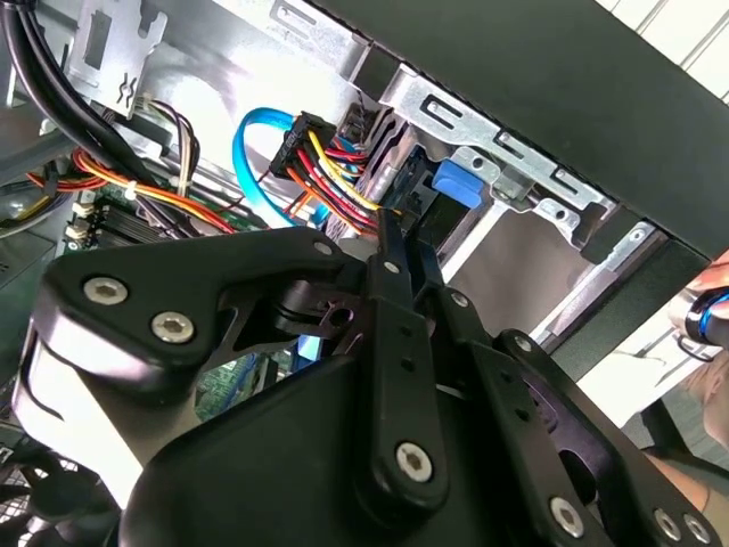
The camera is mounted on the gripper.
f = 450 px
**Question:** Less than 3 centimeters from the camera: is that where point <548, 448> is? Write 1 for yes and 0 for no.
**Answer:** 0

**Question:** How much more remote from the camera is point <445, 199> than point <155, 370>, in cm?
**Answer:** Roughly 9.2 centimeters.

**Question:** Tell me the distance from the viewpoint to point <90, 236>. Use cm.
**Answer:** Around 30.6 centimeters.

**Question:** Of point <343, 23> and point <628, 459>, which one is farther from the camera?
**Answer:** It's point <343, 23>.

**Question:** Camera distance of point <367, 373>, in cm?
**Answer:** Its depth is about 8.1 centimeters.

